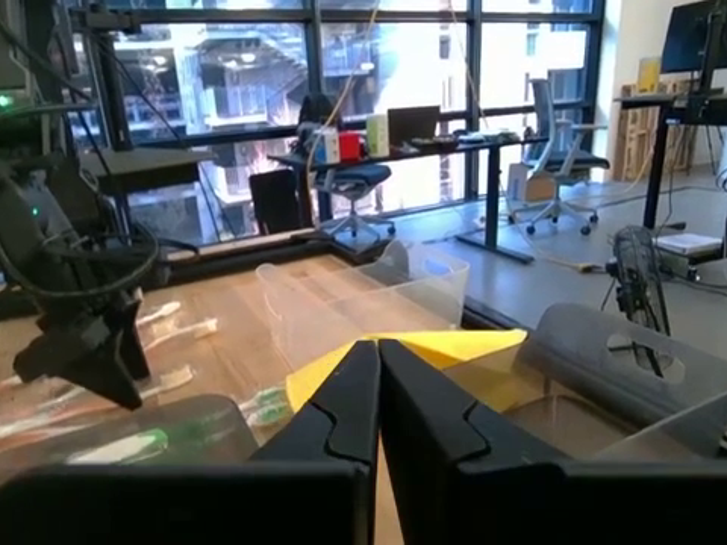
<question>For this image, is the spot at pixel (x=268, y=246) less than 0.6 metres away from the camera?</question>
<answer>no</answer>
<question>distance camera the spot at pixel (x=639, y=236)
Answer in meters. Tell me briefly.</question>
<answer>Looks like 1.79 metres.</answer>
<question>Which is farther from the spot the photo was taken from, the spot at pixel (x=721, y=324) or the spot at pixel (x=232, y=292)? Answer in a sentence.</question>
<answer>The spot at pixel (x=721, y=324) is the farther one.</answer>
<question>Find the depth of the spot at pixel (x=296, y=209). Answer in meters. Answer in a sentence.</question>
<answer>The camera is 3.19 metres from the spot at pixel (x=296, y=209).</answer>
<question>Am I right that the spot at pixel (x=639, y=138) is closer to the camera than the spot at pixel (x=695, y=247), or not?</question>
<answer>no</answer>
